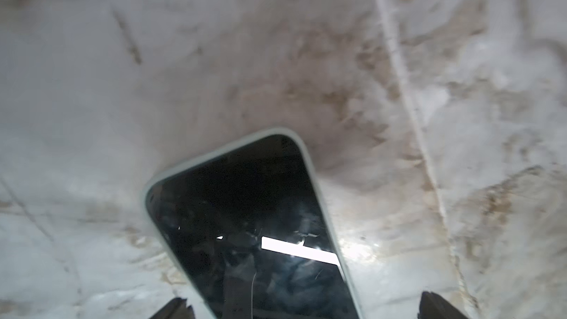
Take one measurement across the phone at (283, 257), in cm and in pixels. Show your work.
Actual size ~ 7.4 cm
Opposite edges: (199, 292), (333, 237)
Apparent size = sqrt((333 - 199)**2 + (292 - 237)**2) = 145 px
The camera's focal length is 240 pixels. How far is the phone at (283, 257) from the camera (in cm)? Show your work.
Distance from the camera = focal length * actual size / apparent size = 240 * 7.4 / 145 = 12.2 cm
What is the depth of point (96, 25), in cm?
8.5
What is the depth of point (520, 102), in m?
0.13
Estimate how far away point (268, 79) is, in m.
0.10
